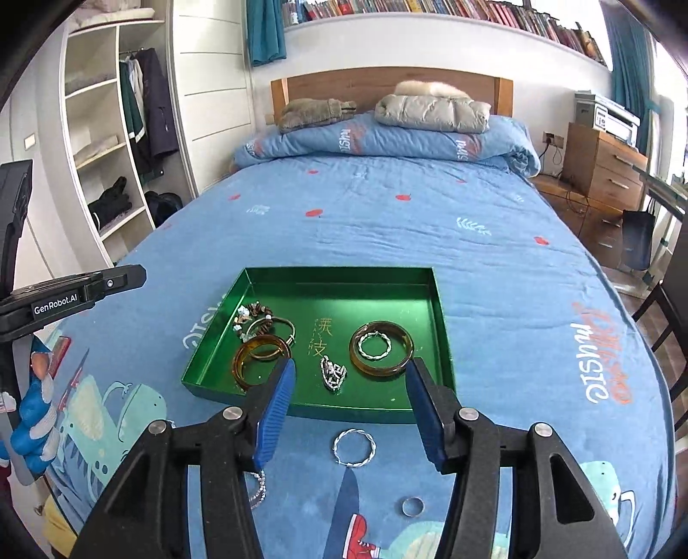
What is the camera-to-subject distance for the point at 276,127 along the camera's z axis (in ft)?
4.045

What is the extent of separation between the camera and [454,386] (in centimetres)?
23.2

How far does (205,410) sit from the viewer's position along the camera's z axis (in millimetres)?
257

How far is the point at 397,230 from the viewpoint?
54.7 cm

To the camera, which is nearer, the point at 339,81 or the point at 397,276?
the point at 397,276

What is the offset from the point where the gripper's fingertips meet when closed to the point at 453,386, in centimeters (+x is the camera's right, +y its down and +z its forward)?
(9.9, 5.4, 10.4)

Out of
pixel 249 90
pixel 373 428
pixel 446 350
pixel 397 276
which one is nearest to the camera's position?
pixel 373 428

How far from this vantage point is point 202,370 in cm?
28.8

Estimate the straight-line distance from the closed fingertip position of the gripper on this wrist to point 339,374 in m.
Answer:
0.156

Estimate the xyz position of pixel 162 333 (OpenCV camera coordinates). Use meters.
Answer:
(-0.309, 0.065, 0.352)

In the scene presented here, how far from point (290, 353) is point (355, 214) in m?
0.418

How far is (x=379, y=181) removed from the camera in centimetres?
81.7

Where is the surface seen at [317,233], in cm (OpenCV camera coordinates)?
(-7.0, -12.8, 55.1)

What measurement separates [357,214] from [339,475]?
0.543 meters

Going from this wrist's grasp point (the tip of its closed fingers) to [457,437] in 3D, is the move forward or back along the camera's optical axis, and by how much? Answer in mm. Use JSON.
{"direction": "back", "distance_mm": 60}

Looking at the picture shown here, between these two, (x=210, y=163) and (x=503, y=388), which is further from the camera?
(x=210, y=163)

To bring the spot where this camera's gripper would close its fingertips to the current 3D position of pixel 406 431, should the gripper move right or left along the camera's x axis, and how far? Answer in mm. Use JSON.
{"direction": "right", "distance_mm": 54}

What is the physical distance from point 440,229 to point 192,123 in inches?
58.28

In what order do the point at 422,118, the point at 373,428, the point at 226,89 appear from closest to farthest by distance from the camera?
1. the point at 373,428
2. the point at 422,118
3. the point at 226,89

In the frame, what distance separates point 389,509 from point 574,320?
0.382 metres

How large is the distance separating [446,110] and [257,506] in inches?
54.05

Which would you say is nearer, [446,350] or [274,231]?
[446,350]

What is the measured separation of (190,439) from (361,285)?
1.143 feet

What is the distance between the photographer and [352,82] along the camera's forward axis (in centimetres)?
126.4

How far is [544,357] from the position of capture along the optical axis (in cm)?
27.4

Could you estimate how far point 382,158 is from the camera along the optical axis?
1085mm

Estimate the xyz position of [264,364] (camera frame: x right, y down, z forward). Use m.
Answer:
(-0.104, 0.087, 0.303)
